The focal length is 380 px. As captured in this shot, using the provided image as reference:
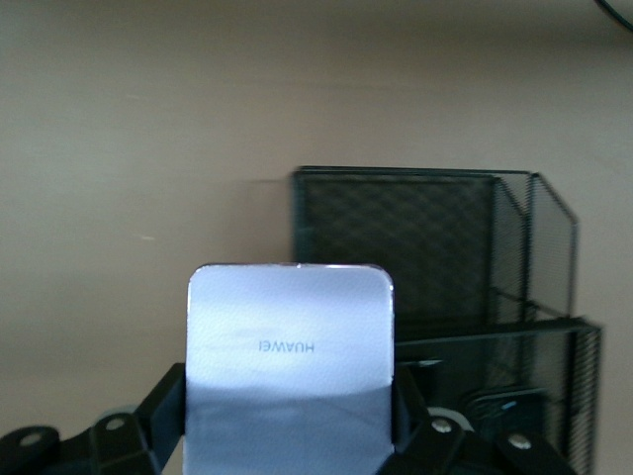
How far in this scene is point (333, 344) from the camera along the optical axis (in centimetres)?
14.2

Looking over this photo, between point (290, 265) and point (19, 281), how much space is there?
1.180 ft

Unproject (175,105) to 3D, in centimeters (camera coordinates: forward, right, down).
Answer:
(37.9, -14.3, -13.3)

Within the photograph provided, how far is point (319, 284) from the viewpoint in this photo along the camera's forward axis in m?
0.145

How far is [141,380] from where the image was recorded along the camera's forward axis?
0.399 meters

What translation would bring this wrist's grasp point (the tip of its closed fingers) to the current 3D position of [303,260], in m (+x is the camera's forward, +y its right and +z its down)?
(0.251, -0.006, -0.036)

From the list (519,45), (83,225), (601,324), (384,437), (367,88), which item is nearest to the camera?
(384,437)

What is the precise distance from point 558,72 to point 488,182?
6.20 inches

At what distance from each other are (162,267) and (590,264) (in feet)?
1.701

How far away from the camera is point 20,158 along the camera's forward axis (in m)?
0.360

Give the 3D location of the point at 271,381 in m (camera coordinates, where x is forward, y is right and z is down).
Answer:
(0.141, -0.018, 0.053)

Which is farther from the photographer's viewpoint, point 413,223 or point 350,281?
point 413,223

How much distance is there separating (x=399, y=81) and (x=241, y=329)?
1.186 feet

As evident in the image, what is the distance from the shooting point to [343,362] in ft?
0.463

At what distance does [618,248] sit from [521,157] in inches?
7.39

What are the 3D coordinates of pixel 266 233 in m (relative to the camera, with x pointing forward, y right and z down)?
(0.407, -0.056, -0.006)

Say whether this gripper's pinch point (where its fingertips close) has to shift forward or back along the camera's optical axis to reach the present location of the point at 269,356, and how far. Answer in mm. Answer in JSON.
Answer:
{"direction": "back", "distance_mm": 21}

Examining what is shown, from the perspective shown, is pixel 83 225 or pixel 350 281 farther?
pixel 83 225

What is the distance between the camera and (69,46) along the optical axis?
0.358 meters

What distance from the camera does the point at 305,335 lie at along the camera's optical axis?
0.468 ft

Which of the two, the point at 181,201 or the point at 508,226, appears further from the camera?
the point at 508,226

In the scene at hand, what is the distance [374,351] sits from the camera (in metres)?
0.142

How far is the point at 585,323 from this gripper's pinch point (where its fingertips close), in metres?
0.287

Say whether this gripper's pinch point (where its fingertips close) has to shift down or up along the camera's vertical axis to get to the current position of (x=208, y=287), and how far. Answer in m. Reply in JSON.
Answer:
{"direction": "up", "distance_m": 0.041}

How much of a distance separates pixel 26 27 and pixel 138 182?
16.8 centimetres

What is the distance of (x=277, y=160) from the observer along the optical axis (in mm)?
402

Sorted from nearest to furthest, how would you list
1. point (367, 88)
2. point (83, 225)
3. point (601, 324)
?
point (83, 225)
point (367, 88)
point (601, 324)
